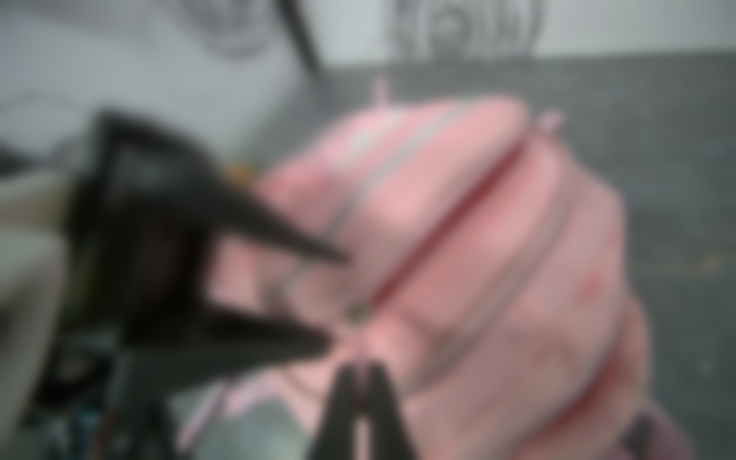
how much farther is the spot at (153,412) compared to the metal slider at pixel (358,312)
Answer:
7.8 inches
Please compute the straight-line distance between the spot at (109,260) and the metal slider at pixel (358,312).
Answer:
3.8 inches
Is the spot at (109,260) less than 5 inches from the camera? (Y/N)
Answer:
Y
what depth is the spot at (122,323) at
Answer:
3.4 inches
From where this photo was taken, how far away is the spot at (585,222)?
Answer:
6.3 inches
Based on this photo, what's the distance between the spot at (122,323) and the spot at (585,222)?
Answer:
9.3 inches
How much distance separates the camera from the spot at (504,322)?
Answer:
5.4 inches
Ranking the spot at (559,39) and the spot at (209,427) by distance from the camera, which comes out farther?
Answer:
the spot at (559,39)
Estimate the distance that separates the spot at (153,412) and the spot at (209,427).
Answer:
3.7 inches
